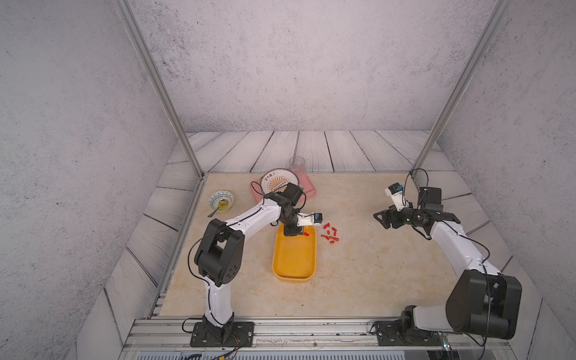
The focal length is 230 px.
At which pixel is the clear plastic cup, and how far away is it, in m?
(297, 163), 1.223 m
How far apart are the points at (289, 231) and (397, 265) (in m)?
0.463
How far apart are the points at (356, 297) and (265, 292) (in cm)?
33.8
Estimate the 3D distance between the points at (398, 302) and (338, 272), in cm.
23.2
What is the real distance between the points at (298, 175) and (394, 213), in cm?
56.6
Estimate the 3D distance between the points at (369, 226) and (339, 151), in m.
0.406
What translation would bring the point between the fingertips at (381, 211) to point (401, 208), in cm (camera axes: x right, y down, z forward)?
3.3, -2.3, -9.6
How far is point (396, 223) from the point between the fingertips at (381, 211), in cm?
10.6
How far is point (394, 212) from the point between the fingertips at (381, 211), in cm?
10.8
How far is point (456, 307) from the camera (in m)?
0.449
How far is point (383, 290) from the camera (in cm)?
84.2
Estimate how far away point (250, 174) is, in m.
1.249
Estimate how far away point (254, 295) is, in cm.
83.4
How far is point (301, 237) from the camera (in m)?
0.981
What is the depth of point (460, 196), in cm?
94.1
